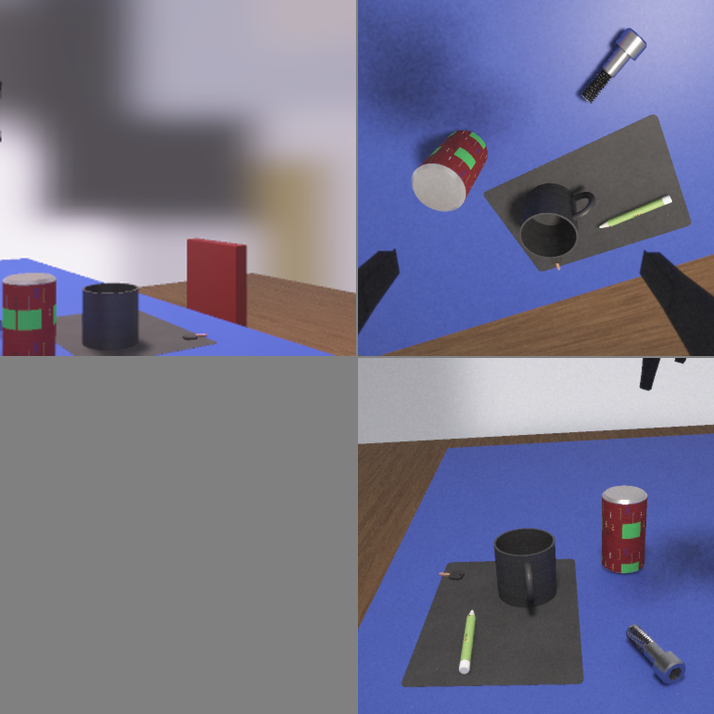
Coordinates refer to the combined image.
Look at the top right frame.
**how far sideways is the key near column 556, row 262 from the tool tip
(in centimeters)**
Right 6.2 cm

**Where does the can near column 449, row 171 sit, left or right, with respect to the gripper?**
Left

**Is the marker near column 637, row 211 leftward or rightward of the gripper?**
Right

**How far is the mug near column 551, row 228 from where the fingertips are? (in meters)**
0.373 m

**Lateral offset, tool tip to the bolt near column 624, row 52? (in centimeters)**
Right 11.6 cm

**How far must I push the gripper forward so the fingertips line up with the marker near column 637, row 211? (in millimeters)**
312 mm

